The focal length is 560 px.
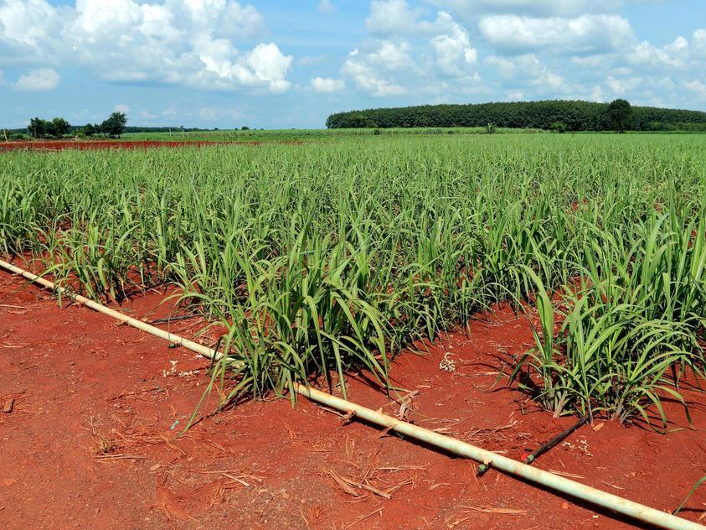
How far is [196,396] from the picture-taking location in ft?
10.8

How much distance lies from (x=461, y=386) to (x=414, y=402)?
316mm

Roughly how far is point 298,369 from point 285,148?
39.5ft

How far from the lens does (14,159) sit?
35.9 feet

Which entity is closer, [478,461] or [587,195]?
[478,461]

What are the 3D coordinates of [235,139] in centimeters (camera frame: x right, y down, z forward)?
(-785, -868, 3984)

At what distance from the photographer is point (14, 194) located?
22.1 ft

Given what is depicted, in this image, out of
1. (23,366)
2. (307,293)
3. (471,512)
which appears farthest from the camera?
(23,366)

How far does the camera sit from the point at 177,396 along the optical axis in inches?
129

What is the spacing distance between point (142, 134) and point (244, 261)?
59806mm

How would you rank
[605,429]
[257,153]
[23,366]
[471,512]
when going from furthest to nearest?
1. [257,153]
2. [23,366]
3. [605,429]
4. [471,512]

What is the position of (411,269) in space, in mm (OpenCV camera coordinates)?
(403, 27, 3734)

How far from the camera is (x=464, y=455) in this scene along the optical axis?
2.44 meters

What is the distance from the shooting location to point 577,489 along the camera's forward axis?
2.09 metres

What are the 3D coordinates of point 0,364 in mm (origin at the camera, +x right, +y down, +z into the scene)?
(-2137, 599, 3836)

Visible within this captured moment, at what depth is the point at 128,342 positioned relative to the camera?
13.4ft

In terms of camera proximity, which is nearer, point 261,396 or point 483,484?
point 483,484

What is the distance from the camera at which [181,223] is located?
205 inches

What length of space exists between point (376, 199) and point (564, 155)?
7.20m

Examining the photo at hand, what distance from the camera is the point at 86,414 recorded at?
314cm

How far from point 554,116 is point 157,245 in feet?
257

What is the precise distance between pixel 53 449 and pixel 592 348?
2532 millimetres

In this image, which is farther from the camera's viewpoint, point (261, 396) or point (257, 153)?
point (257, 153)
